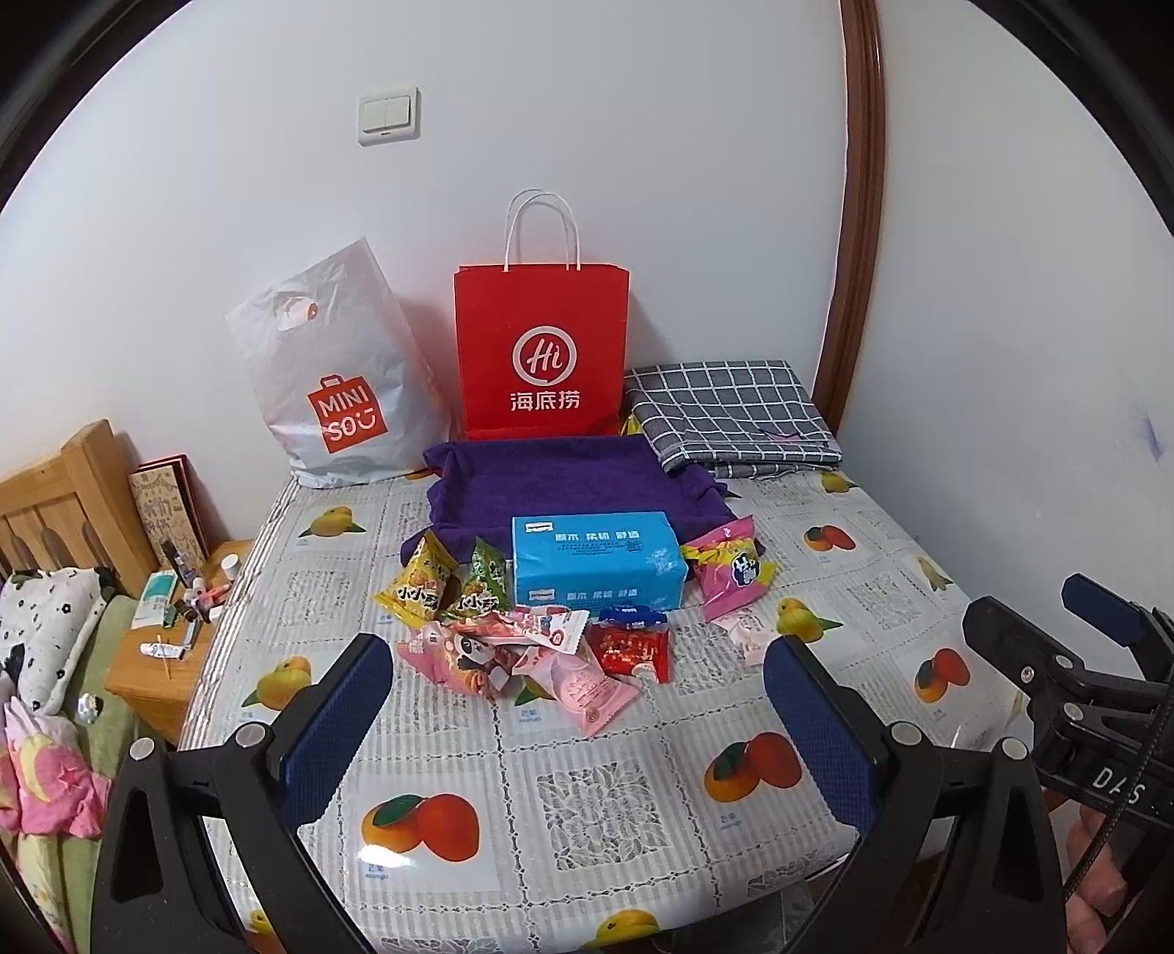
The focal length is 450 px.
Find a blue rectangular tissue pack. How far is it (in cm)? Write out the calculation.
Pixel: (598, 560)
Endpoints: (512, 567), (685, 560)
Size in the image = sqrt((685 - 512)^2 + (567 - 560)^2) = 173 px
True size ≈ 15.2 cm
Depth = focal length * true size / size in the image = 450 * 15.2 / 173 = 39.5 cm
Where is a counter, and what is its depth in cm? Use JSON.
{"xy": [587, 799], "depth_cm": 26.4}
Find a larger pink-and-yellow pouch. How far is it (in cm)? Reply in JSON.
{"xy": [725, 572], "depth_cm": 40.4}
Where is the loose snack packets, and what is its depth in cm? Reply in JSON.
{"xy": [529, 646], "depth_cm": 35.3}
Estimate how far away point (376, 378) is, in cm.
49.4
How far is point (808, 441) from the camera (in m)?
0.66
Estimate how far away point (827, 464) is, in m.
0.66
